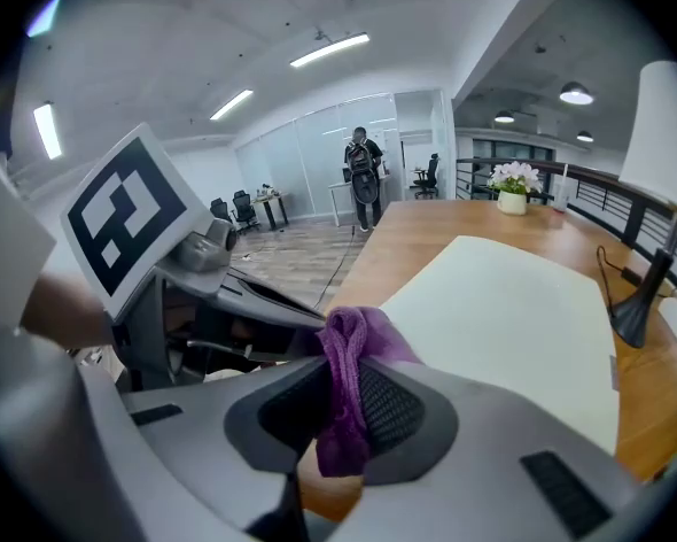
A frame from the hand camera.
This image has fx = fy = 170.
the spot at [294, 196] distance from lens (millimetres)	3841
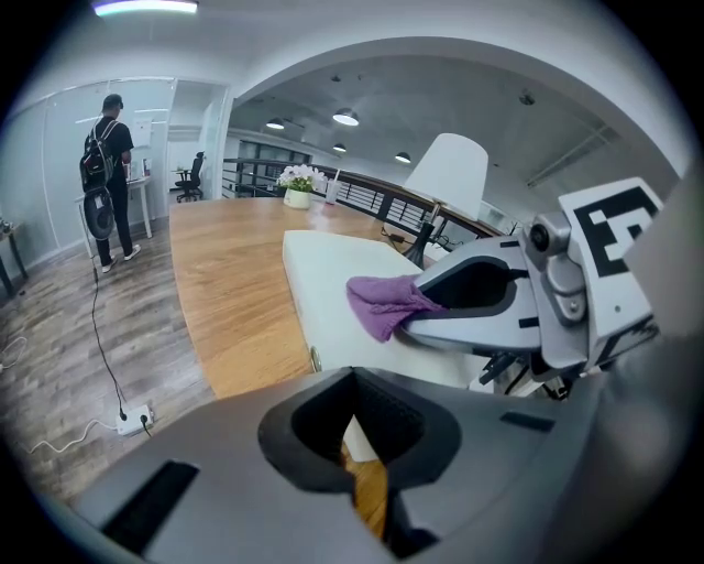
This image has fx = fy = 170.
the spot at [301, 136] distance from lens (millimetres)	4191
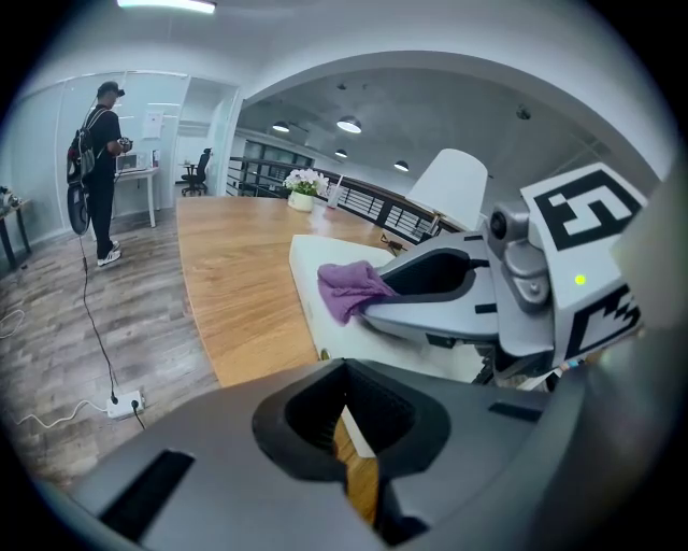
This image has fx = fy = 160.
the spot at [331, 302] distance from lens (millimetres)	142
